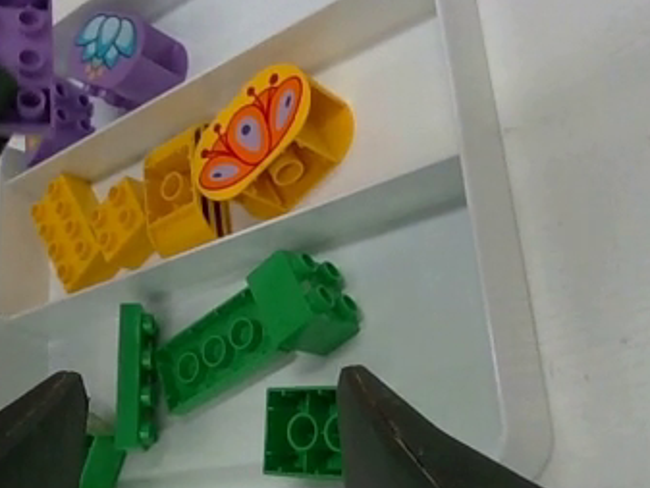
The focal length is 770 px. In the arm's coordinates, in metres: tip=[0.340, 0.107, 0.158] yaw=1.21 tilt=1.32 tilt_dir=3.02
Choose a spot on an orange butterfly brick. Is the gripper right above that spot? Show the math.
Orange butterfly brick: at (263, 135)
Going straight down, the gripper lands at: (511, 452)
Error right in the image ≈ -0.065 m
Error up in the image ≈ 0.124 m
Image right, in the arm's axes = (cos(yaw), sin(yaw)) = (cos(1.21), sin(1.21)) = (0.353, 0.936)
Image up, in the arm's axes = (-sin(yaw), cos(yaw)) = (-0.936, 0.353)
Move = error right × image right + error up × image up = -0.065 × (0.353, 0.936) + 0.124 × (-0.936, 0.353) = (-0.139, -0.017) m
New position = tip + move = (0.340, 0.107) + (-0.139, -0.017) = (0.201, 0.090) m
Length of the move = √((-0.139)² + (-0.017)²) = 0.140 m
Lined up (within 0.02 m)? 0.140 ≥ 0.02, so no
